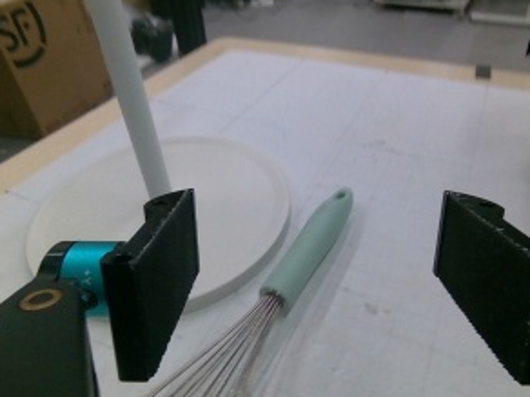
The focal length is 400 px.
> Suppose the robot is aiming for the whisk but is positioned above the mint-green handle by mistake. To fix this, should it move left or right?
left
> Suppose the picture is reflected across a vertical line. Would the whisk then sit to the left or right of the mint-green handle?
right
> If the image is revealed gradually from the bottom up, which of the mint-green handle or the whisk appears first?
the whisk
